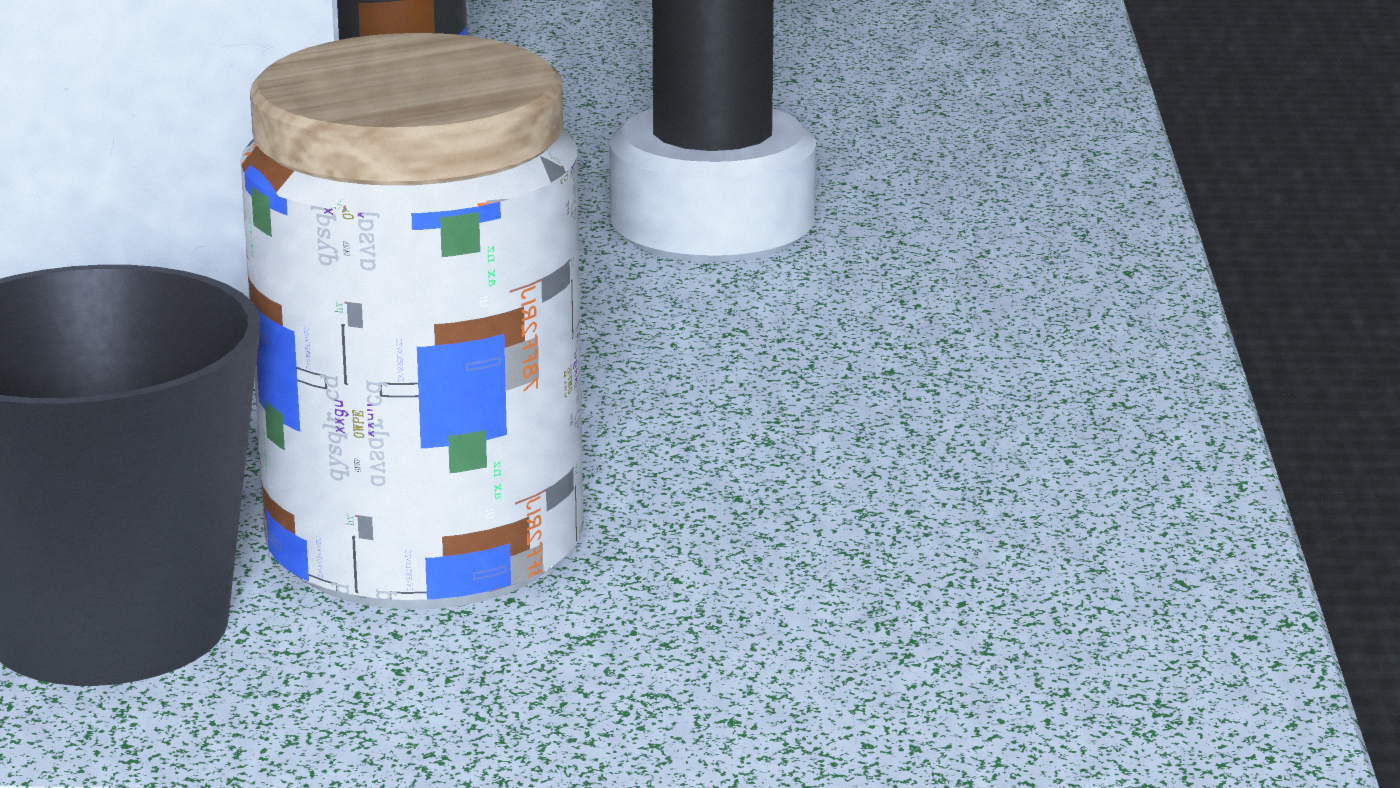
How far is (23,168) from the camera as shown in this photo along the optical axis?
916 mm

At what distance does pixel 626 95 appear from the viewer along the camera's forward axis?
45.81 inches

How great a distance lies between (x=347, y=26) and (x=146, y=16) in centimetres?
15.6

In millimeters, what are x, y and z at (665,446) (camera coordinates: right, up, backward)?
(-10, -15, -880)

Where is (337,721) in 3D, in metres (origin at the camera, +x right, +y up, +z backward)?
(-0.087, -0.079, -0.739)

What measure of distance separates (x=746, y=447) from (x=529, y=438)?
0.382 ft

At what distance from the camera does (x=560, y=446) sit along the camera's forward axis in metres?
0.790

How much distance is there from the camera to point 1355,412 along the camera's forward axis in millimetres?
2416

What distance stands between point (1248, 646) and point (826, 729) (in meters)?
0.115

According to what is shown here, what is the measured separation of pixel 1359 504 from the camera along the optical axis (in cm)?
226.7

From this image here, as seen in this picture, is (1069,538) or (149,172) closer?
(1069,538)

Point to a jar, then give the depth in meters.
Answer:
[415,317], 0.751 meters

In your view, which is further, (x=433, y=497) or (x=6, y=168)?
(x=6, y=168)

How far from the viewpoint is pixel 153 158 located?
0.929 metres

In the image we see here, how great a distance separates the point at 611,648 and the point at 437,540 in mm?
52

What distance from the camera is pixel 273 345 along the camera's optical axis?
2.531 feet

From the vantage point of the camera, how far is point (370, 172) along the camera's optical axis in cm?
73.9

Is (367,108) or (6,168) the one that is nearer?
(367,108)
